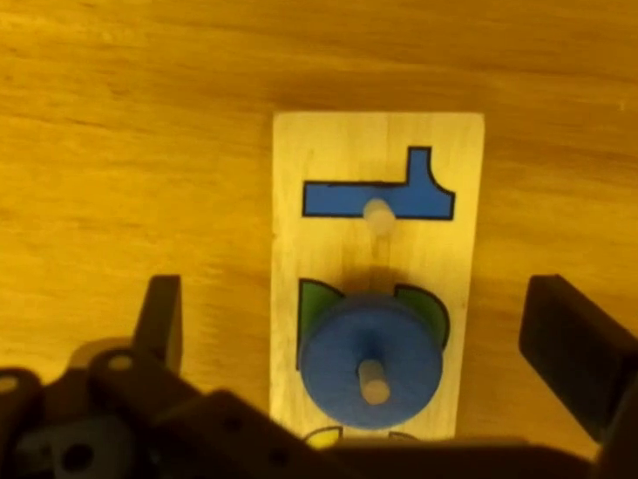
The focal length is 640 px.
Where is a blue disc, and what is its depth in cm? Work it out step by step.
Position in the image: (369, 327)
Edge pixels: (314, 325), (428, 401)
Span in pixels = sqrt((428 - 314)^2 + (401 - 325)^2) = 137 px
Actual span ≈ 3.6 cm
Depth = focal length * actual span / span in pixels = 640 * 3.6 / 137 = 16.8 cm
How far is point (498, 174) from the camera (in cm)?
17.5
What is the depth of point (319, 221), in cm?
17.7
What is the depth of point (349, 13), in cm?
16.7
